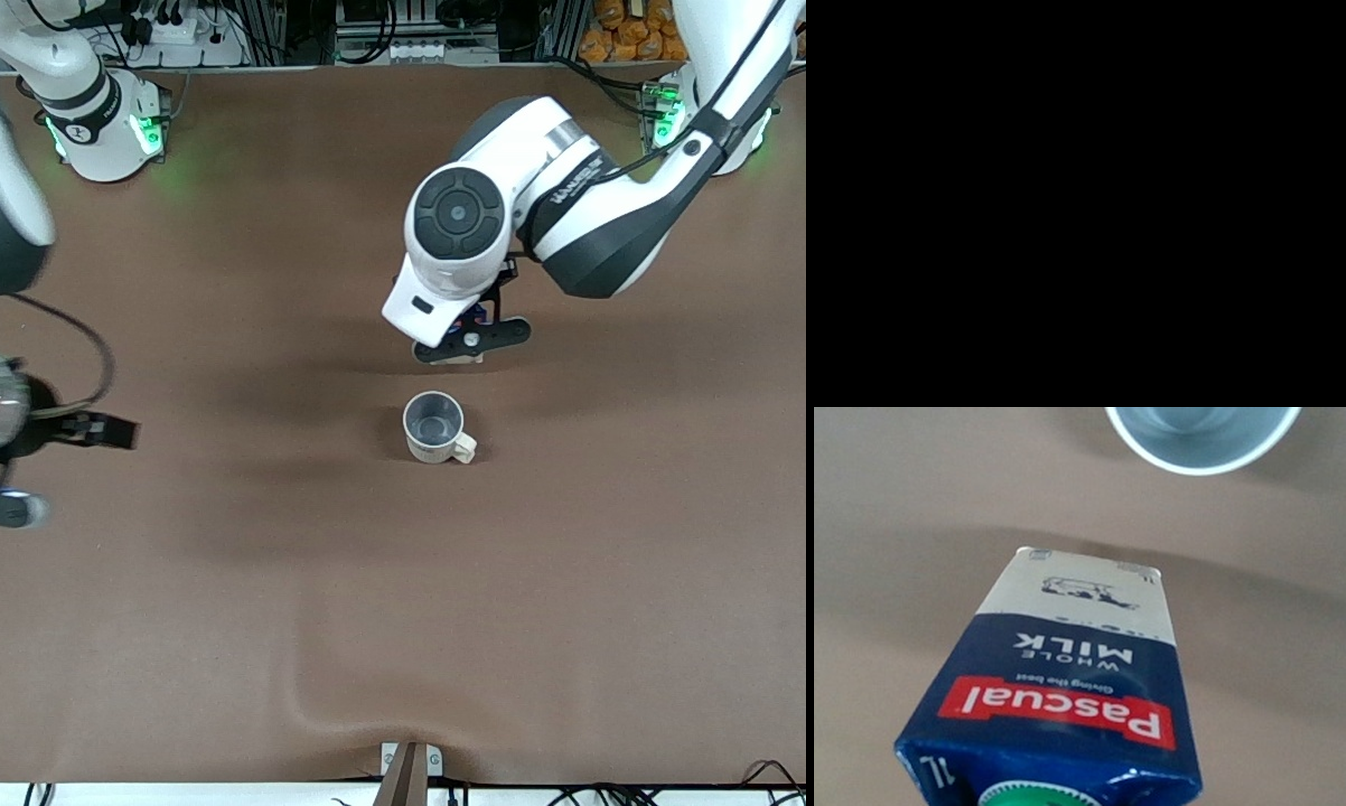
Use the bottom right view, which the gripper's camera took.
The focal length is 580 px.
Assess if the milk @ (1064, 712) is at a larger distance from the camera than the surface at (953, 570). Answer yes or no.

no

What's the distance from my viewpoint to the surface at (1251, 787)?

~42.7 cm

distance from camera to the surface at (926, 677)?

~41.8 cm

